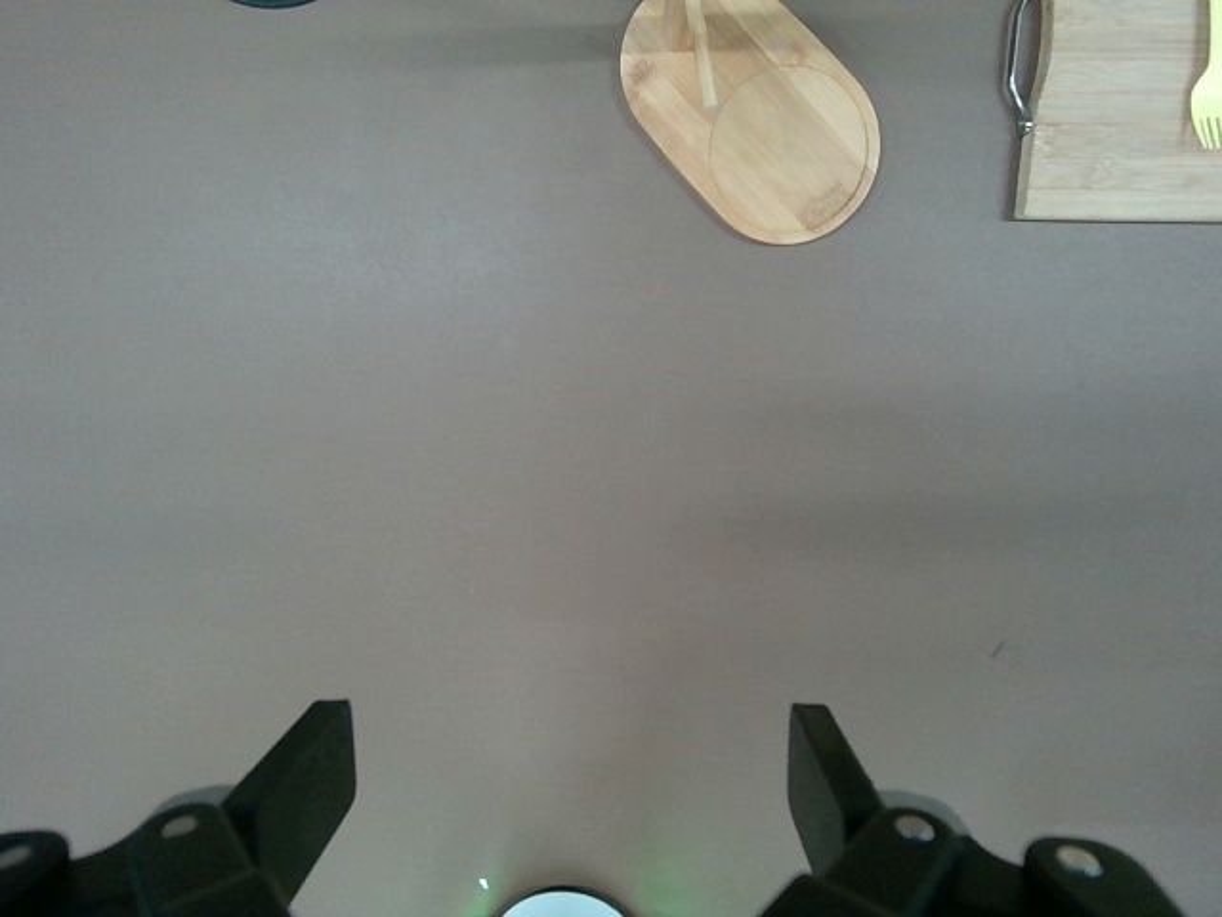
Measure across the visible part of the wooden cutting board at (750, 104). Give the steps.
Physical size ≈ 13.5 cm
Edge pixels: (679, 171), (818, 42)
Size in pixels = √((818 - 679)² + (171 - 42)²) = 190 px
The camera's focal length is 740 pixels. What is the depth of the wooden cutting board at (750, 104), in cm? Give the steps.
Distance = focal length · physical size / size in pixels = 740 · 13.5 / 190 = 52.6 cm
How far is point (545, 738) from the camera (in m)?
0.661
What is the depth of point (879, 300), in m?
0.584
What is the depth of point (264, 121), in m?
0.564
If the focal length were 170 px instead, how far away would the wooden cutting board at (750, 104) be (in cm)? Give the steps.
Distance = focal length · physical size / size in pixels = 170 · 13.5 / 190 = 12.1 cm
